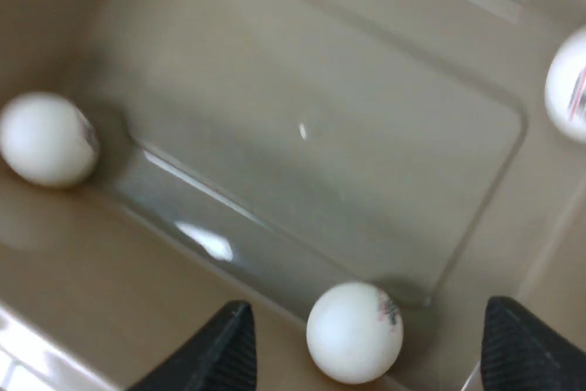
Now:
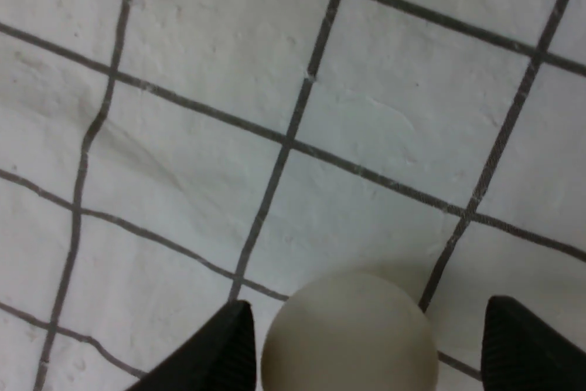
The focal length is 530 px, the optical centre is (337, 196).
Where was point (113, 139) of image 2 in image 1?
out of view
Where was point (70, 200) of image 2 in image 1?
out of view
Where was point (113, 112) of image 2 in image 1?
out of view
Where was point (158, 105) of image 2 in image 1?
out of view
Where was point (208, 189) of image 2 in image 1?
out of view
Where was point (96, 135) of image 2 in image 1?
out of view
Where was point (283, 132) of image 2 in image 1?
out of view
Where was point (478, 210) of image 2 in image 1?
out of view
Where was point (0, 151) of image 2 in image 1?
out of view
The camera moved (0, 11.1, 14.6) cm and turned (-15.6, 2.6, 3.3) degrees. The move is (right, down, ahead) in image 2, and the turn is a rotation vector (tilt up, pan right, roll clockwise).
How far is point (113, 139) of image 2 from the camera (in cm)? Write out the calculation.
Match in image 1: out of view, so can't triangulate
Estimated depth ~ 14.0 cm
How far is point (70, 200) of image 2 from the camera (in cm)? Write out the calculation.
Match in image 1: out of view, so can't triangulate
Estimated depth ~ 14.6 cm
